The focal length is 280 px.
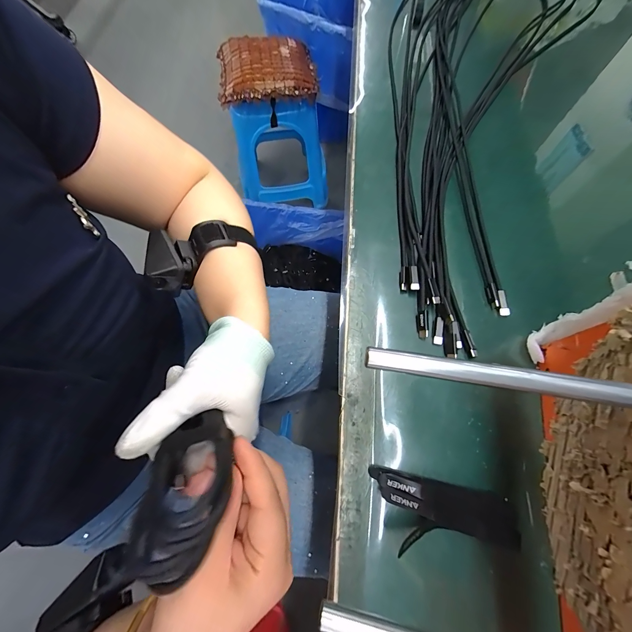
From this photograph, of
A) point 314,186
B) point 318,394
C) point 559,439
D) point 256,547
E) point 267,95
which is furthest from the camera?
point 314,186

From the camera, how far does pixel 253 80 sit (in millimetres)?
786

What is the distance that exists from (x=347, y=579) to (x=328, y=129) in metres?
1.29

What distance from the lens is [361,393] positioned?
10.00 inches

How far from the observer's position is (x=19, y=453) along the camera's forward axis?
0.17 m

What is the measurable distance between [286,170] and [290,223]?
52.2 centimetres

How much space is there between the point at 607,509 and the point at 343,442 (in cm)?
15.8

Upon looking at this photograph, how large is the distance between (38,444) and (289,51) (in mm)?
1079

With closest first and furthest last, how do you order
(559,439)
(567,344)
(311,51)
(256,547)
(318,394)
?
(256,547)
(559,439)
(567,344)
(318,394)
(311,51)

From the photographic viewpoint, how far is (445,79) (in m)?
0.40

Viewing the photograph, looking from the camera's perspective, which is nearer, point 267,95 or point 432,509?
point 432,509

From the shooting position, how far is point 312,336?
474mm

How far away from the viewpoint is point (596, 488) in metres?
0.15

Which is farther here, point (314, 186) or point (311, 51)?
point (314, 186)

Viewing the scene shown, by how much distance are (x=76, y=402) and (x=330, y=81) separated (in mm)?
1164

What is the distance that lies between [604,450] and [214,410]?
220 millimetres

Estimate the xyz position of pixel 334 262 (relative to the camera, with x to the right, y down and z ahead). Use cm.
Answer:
(7.5, -21.7, 113.0)

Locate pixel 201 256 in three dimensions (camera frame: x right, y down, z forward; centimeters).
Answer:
(-10.5, -5.5, 25.7)

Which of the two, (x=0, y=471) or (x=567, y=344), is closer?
(x=0, y=471)

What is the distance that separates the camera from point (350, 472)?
0.23 metres

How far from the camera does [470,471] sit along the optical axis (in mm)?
230

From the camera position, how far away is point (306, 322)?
0.48m

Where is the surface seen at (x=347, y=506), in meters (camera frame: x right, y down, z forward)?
(0.025, 0.152, 0.223)
